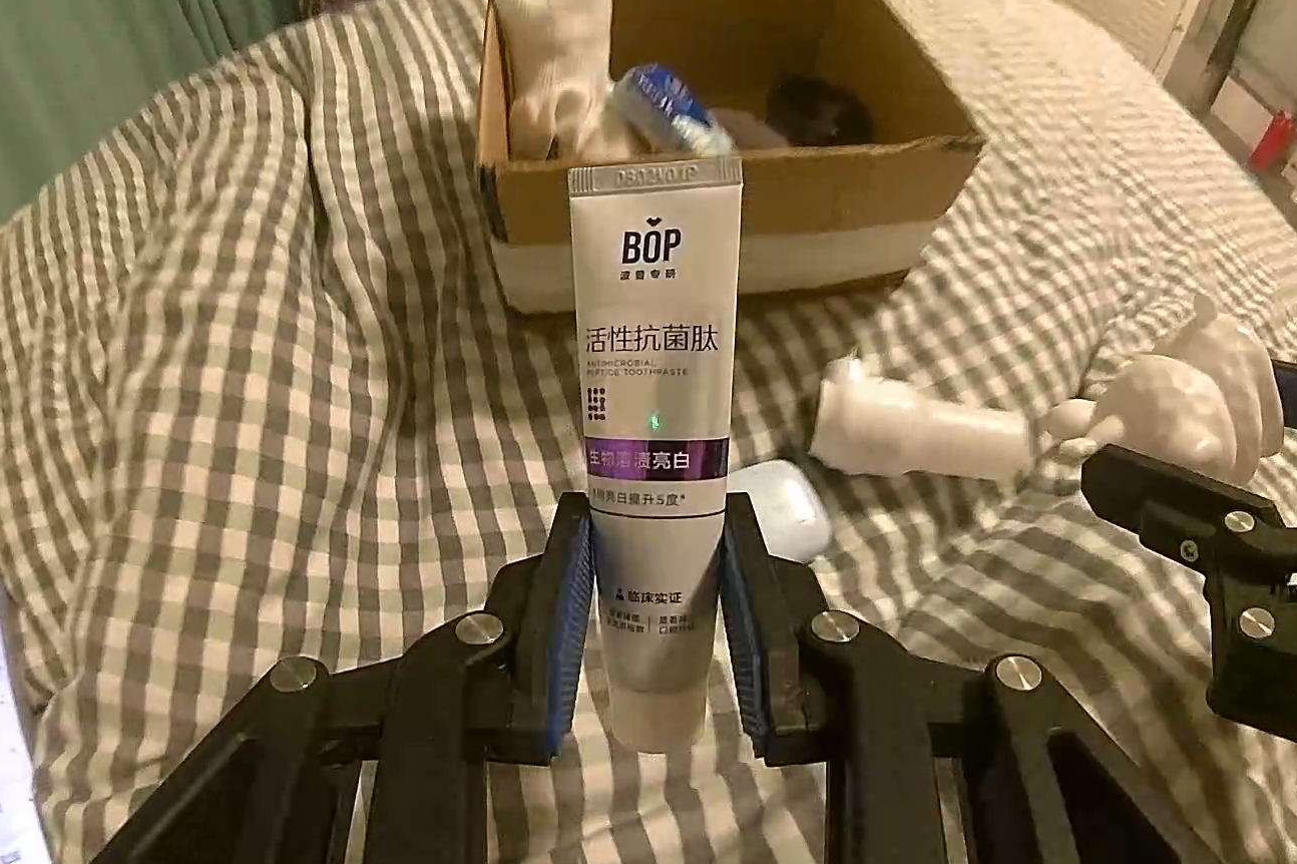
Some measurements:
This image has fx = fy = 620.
### will need to grip the white tube at (655, 243), how wide is it
Around 2.4 cm

### What's the camera depth reading for the cardboard box at (850, 214)?
Around 26.5 cm

